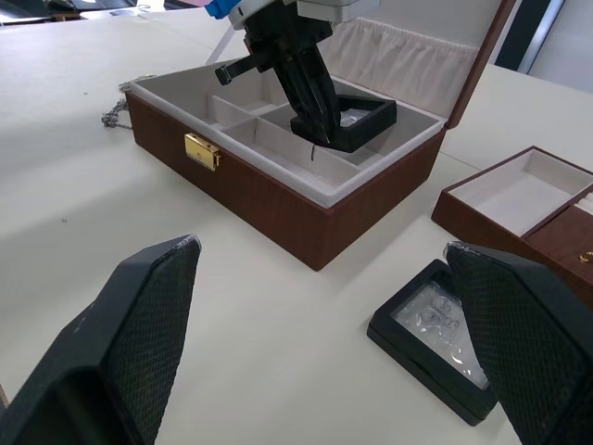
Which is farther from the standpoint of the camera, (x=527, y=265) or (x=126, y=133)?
(x=126, y=133)

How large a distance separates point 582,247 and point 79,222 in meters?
0.35

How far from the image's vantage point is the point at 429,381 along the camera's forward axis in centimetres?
18.4

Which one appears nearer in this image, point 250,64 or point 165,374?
point 165,374

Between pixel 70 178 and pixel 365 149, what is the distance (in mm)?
258

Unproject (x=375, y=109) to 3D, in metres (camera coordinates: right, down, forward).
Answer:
(0.071, -0.099, 0.312)

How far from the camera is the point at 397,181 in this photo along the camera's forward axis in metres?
0.27

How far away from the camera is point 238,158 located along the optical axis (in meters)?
0.24

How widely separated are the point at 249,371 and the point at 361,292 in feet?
0.28

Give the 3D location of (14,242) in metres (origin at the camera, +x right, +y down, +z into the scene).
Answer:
(-0.183, 0.012, 0.234)

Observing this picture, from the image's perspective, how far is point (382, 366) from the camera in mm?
193

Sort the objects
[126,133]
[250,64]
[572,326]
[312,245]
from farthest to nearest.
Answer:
1. [126,133]
2. [250,64]
3. [312,245]
4. [572,326]

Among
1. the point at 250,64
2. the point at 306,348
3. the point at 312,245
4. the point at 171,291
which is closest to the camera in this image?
the point at 171,291

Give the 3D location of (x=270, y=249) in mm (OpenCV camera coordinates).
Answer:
(-17, 18, 251)

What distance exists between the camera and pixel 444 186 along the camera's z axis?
334 millimetres

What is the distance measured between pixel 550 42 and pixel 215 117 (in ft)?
3.96

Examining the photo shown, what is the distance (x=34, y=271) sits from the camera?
8.58 inches

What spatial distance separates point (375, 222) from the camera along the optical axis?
0.919ft

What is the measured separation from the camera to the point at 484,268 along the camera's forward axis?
8.3 centimetres

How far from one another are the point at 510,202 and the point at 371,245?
142 mm

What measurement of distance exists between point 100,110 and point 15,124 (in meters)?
0.08

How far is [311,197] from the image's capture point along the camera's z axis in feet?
0.71
